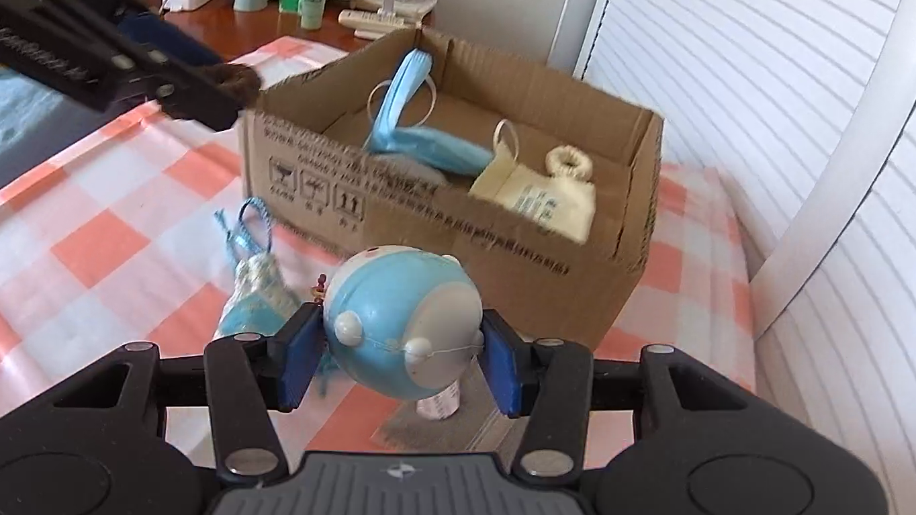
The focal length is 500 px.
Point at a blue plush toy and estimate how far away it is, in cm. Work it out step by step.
Pixel: (401, 309)
Endpoints: (324, 322), (480, 322)
Size in the image = 480 - 324 = 156 px
True size ≈ 3.9 cm
Depth = focal length × true size / size in the image = 500 × 3.9 / 156 = 12.5 cm
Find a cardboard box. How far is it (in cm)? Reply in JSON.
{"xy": [550, 285], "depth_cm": 25.6}
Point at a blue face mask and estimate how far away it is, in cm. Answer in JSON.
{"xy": [434, 148], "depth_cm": 35.0}
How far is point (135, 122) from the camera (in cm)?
41.0
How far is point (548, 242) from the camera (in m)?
0.242
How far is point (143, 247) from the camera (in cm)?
30.2
